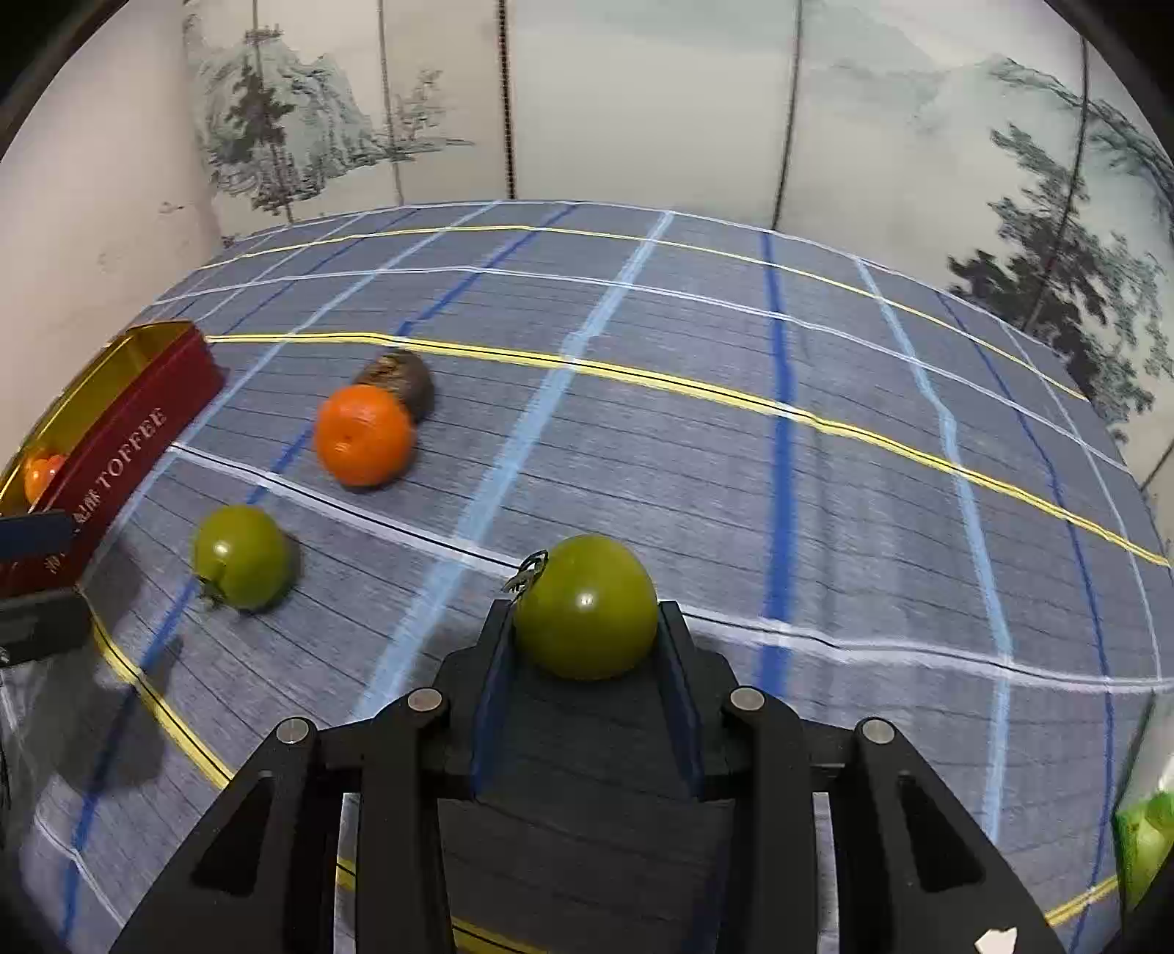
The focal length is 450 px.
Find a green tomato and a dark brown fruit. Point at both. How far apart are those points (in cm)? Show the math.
Green tomato: pixel (585, 617), depth ~ 9.7 cm
Dark brown fruit: pixel (400, 379), depth ~ 17.1 cm
Difference in the image plane ~ 10.7 cm
Depth difference = 17.1 - 9.7 = 7.4 cm
Distance = sqrt(difference in the image plane**2 + depth difference**2) = sqrt(10.7**2 + 7.4**2) = 13.0 cm
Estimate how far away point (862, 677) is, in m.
0.110
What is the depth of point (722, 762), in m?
0.064
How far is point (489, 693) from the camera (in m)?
0.079
